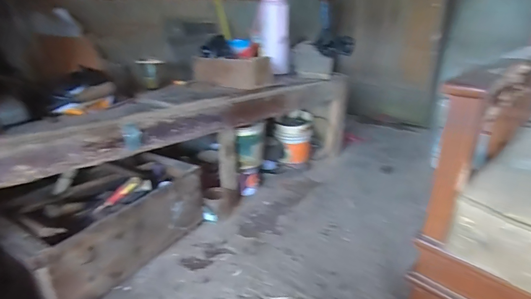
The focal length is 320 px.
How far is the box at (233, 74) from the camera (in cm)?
118.7
